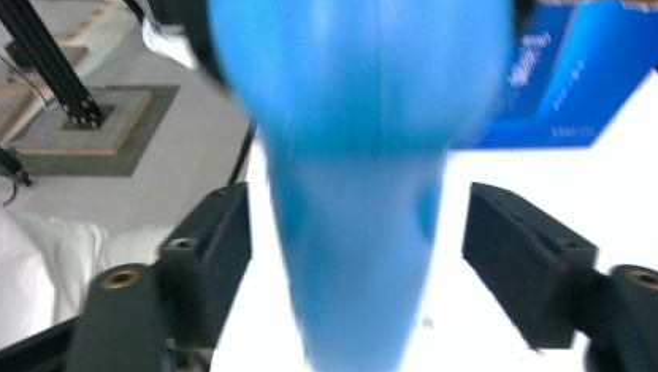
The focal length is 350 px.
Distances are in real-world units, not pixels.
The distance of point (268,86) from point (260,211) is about 11in.
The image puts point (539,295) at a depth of 3in.
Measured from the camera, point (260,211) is 13in away.
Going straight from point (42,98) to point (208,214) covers 80in.
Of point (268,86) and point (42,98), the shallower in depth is point (268,86).
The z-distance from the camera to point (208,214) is 3in.
